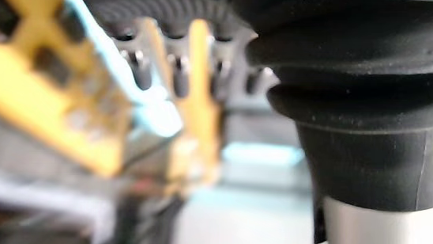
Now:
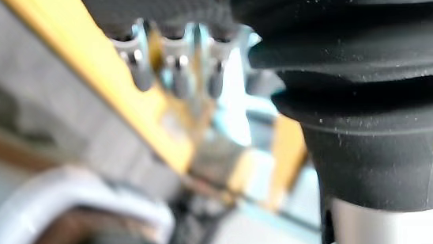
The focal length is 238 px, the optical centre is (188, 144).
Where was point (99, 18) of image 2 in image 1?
on the gripper
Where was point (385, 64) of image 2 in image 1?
on the gripper
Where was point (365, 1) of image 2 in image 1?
on the gripper
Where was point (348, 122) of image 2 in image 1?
on the gripper
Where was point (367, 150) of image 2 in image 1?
on the gripper
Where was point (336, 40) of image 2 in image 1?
on the gripper
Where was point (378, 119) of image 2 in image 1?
on the gripper
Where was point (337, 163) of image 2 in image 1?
on the gripper
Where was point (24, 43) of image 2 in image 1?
out of view
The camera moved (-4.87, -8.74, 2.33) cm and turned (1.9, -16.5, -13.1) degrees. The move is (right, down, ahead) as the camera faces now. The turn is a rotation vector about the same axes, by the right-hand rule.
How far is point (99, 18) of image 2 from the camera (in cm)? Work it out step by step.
In image 1: it moves with the camera, so can't triangulate
Depth by eye ~ 9.2 cm
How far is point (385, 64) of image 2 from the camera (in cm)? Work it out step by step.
In image 1: it moves with the camera, so can't triangulate
Depth by eye ~ 4.9 cm
